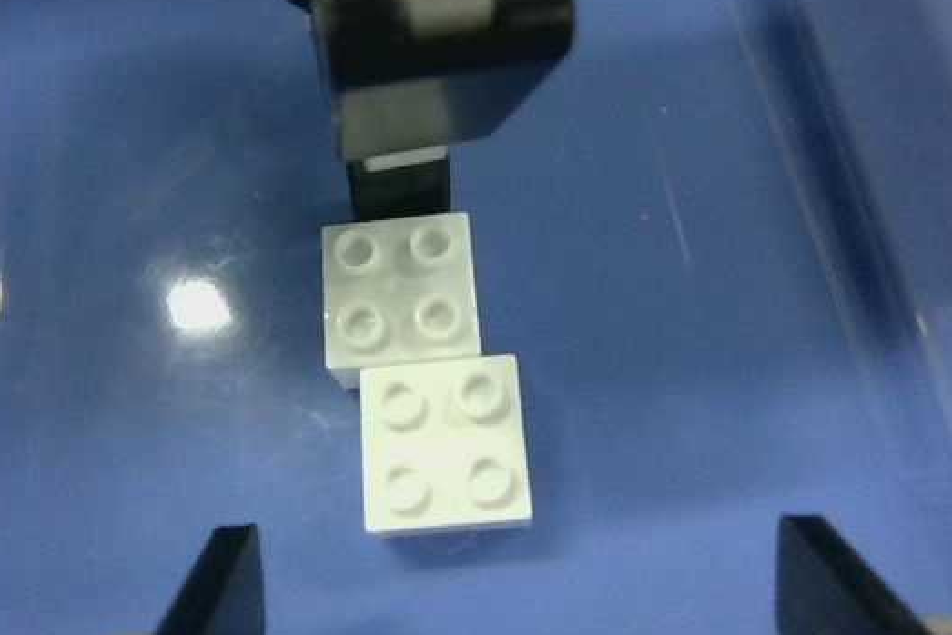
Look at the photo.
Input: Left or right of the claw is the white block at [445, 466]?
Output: left
